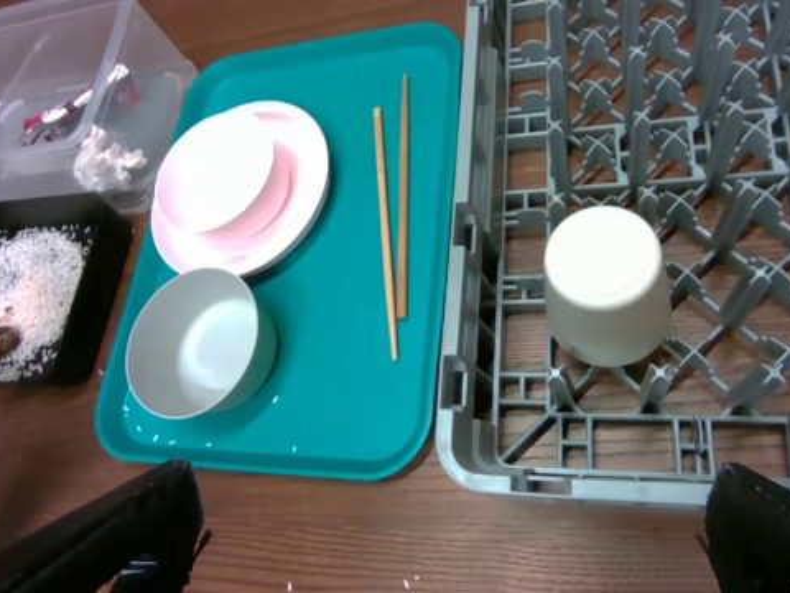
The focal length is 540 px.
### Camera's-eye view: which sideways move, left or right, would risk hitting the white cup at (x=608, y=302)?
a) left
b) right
b) right

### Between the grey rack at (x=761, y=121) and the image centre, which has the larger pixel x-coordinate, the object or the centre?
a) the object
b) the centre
a) the object

